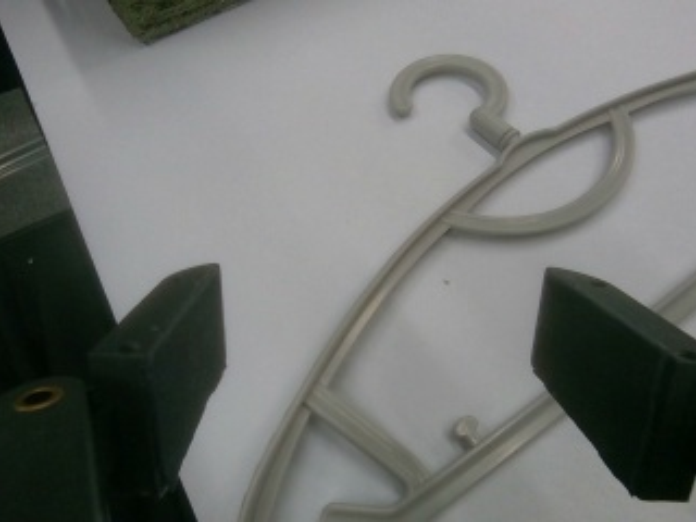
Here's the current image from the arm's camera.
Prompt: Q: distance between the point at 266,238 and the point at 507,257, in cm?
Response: 11.3 cm.

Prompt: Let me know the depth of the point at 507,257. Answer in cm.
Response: 21.3 cm.

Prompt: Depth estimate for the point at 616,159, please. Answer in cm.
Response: 23.3 cm.

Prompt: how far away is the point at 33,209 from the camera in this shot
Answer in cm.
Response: 111.2 cm.

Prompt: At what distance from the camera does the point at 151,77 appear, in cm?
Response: 30.3 cm.

